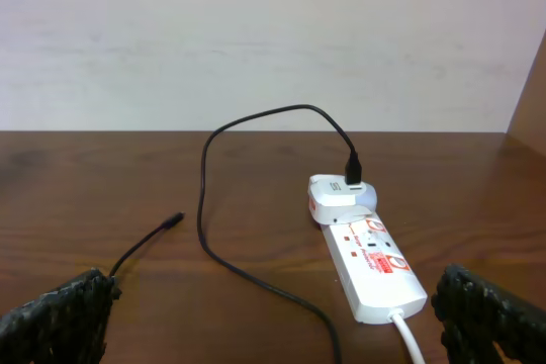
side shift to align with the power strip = 0.097 meters to the right
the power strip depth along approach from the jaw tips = 0.141 meters
